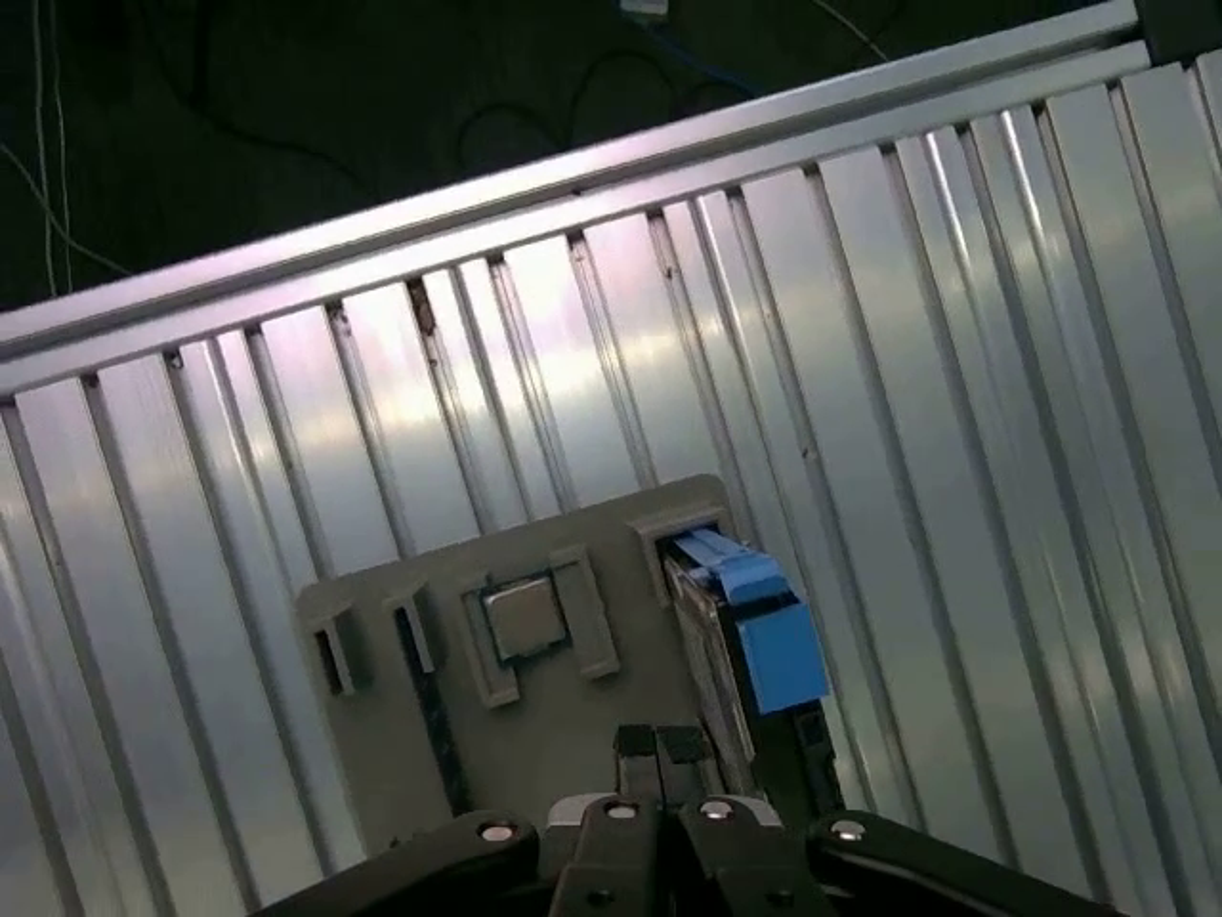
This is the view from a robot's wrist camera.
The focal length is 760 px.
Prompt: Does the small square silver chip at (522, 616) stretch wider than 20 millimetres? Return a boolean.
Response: true

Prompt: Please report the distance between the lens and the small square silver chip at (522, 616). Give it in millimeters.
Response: 345 millimetres

